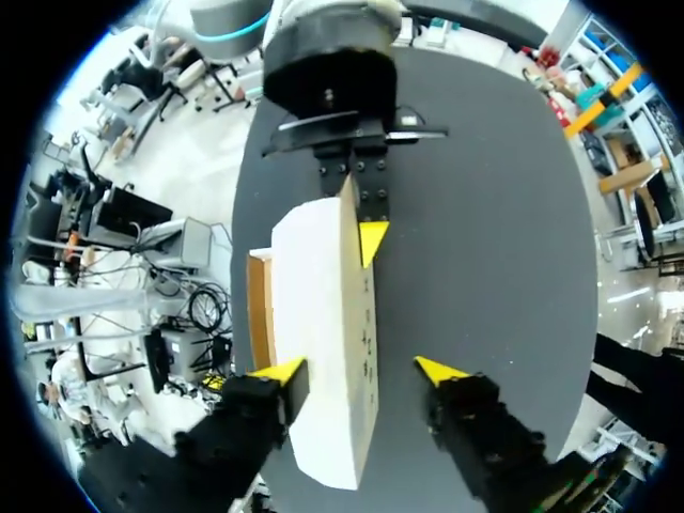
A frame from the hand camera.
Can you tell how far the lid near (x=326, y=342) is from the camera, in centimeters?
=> 11.4 centimeters
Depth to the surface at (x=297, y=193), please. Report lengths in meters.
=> 0.297 meters
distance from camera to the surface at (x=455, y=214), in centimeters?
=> 28.6 centimeters
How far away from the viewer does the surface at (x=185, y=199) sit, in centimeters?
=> 113.3 centimeters
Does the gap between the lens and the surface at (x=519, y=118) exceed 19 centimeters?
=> Yes
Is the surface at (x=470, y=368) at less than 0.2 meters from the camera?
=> No
